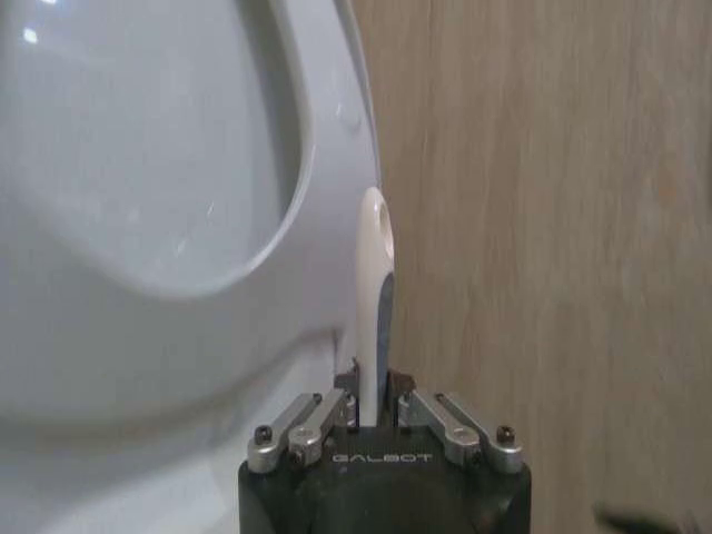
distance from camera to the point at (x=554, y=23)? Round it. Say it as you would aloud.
forty-nine centimetres
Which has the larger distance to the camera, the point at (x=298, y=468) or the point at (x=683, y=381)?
the point at (x=683, y=381)
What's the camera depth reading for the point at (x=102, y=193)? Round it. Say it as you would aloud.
twenty-five centimetres
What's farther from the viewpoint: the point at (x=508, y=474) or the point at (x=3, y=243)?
the point at (x=3, y=243)
